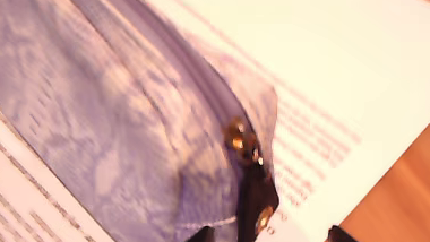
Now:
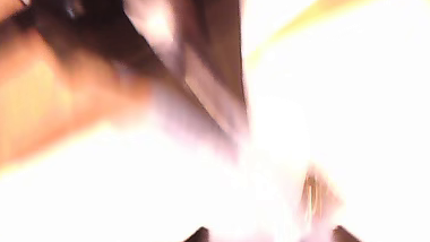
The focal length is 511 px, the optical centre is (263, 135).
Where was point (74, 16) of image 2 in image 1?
out of view
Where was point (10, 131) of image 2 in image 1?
out of view
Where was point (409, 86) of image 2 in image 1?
out of view
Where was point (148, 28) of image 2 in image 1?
out of view
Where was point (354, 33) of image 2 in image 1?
out of view
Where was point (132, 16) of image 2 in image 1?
out of view
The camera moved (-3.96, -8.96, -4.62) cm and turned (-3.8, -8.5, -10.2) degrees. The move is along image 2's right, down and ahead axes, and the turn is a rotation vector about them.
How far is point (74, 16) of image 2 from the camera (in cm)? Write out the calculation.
In image 1: out of view, so can't triangulate
Estimated depth ≈ 15.8 cm
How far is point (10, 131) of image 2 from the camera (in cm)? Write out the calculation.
In image 1: out of view, so can't triangulate
Estimated depth ≈ 29.0 cm
